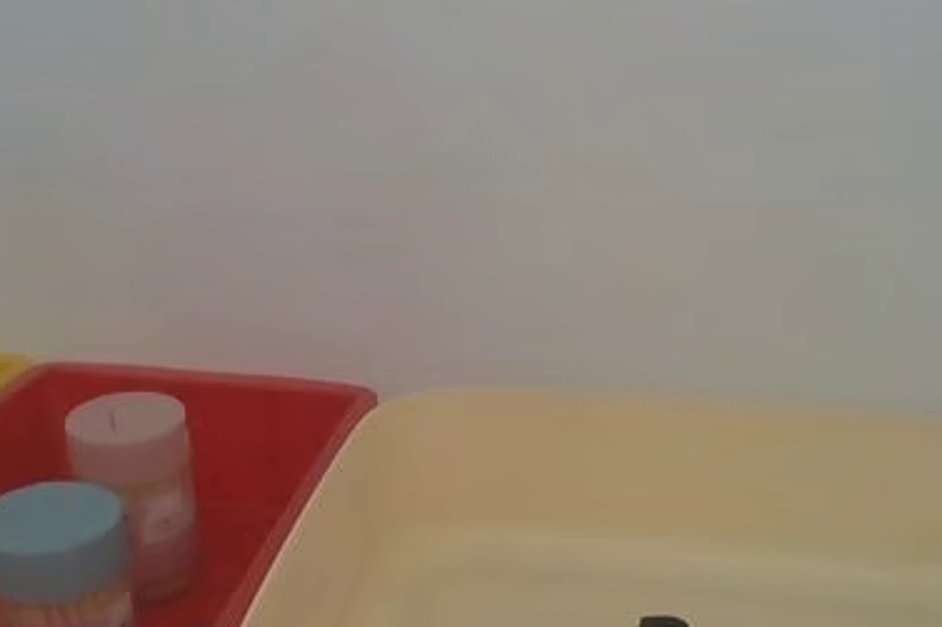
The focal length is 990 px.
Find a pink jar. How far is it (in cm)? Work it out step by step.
Location: (126, 438)
Opposite edges: (121, 393), (150, 598)
Size in pixels = √((150 - 121)² + (598 - 393)²) = 207 px
Actual size ≈ 8.6 cm
Distance = focal length × actual size / size in pixels = 990 × 8.6 / 207 = 41.1 cm
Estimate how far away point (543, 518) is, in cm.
45.3
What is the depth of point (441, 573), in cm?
44.1
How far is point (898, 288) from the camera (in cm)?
43.9
